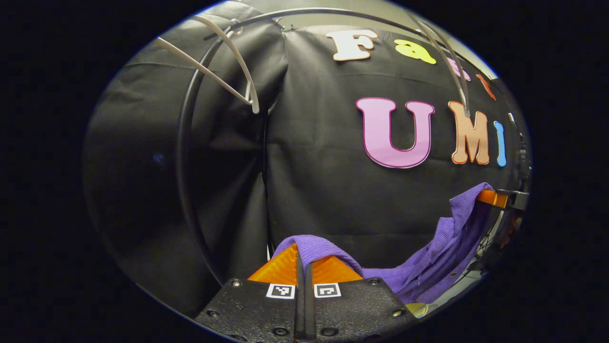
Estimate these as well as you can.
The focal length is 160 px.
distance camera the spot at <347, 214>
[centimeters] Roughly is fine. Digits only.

50

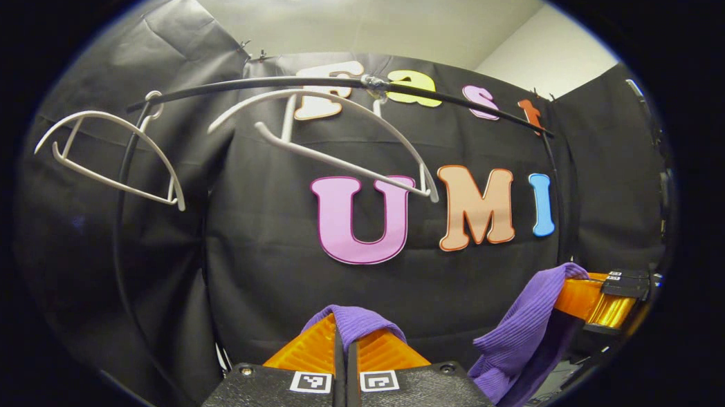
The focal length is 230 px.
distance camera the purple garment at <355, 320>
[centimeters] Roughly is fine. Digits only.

11

